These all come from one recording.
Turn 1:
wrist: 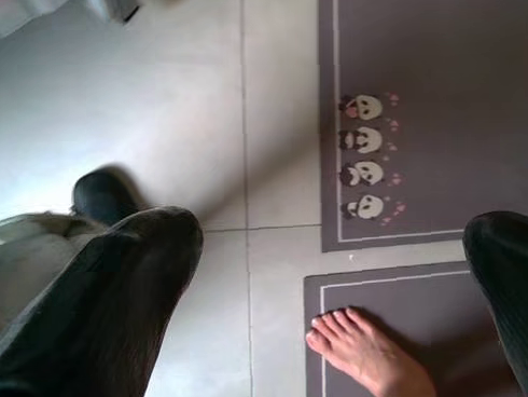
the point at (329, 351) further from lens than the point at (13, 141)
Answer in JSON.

{"answer": true}

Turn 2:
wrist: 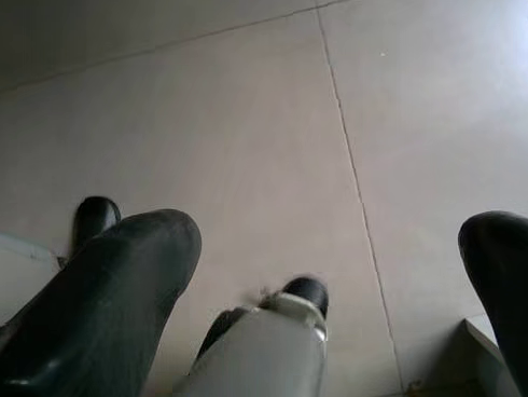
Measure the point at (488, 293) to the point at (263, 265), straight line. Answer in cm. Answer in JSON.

{"answer_cm": 56.8}

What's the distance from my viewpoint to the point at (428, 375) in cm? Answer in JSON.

{"answer_cm": 60.5}

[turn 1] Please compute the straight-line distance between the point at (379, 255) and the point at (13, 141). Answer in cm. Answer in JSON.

{"answer_cm": 54.1}

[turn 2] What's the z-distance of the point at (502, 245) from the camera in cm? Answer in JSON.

{"answer_cm": 8.2}

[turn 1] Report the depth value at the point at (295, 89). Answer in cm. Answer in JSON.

{"answer_cm": 62.6}

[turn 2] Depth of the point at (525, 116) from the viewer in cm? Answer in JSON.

{"answer_cm": 59.1}

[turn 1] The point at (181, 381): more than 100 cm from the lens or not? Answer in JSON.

{"answer": false}

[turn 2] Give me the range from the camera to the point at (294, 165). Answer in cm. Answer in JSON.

{"answer_cm": 64.4}

